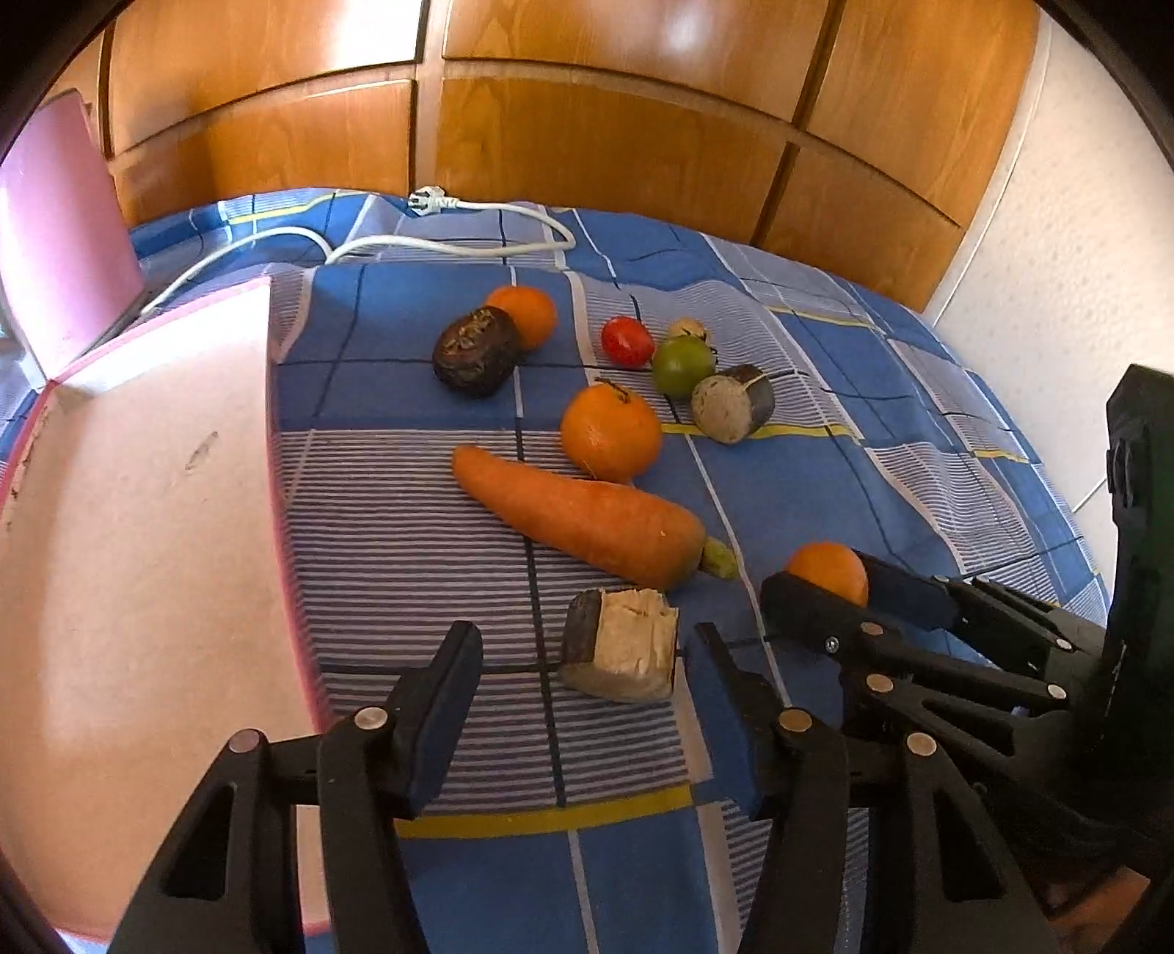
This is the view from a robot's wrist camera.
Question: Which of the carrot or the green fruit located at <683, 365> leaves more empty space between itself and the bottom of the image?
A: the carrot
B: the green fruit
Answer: B

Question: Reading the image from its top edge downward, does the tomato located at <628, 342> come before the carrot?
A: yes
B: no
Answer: A

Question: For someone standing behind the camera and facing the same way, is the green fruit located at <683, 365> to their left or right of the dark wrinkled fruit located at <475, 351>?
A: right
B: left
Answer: A

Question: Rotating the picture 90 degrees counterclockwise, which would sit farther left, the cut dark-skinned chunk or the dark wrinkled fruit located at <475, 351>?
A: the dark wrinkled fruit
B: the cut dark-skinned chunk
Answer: A

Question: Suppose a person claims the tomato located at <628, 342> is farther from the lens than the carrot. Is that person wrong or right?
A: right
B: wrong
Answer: A

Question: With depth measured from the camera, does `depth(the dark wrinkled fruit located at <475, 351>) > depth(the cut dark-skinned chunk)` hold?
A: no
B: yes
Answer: B

